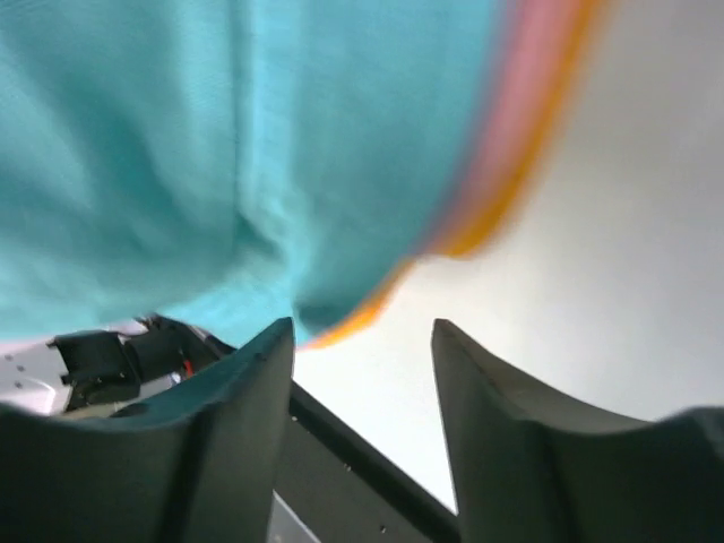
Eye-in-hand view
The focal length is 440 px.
Camera distance of pixel [113, 395]?
Answer:
49.7 centimetres.
Depth estimate for pixel [244, 97], please.
Answer:
Roughly 9.7 centimetres.
More than 9 centimetres between the camera and pixel [691, 48]?
Answer:
Yes.
how far pixel [691, 48] from pixel [113, 395]
Answer:
Best guess: 56.9 centimetres.
